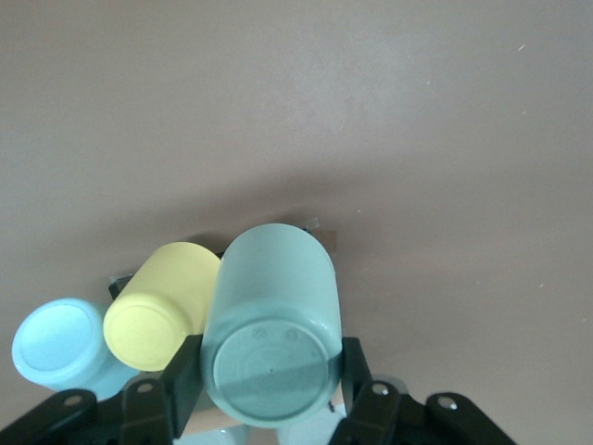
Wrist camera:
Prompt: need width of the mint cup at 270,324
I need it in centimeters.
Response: The mint cup at 270,324: about 5.3cm.

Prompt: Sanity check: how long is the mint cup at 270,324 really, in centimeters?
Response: It's 10.2cm long.

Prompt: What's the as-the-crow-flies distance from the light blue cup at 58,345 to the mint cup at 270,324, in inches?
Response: Somewhere around 7.6in.

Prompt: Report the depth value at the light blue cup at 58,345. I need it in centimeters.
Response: Its depth is about 24.1cm.

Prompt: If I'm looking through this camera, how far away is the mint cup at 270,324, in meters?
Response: It's about 0.130m away.

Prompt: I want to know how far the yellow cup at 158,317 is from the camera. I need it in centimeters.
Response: 22.3cm or so.

